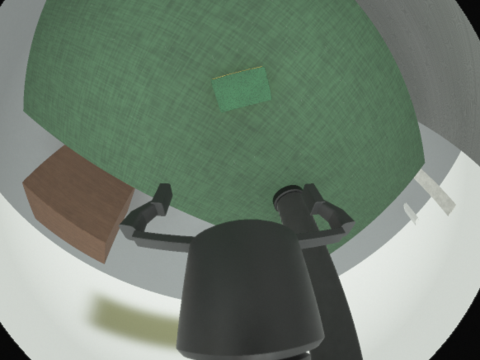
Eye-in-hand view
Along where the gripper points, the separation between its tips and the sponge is 19.4 cm.
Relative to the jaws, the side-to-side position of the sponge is 1.6 cm to the right.
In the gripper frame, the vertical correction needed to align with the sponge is 5.7 cm up.
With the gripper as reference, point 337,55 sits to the right.
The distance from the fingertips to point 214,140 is 22.9 cm.
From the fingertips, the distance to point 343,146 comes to 36.4 cm.
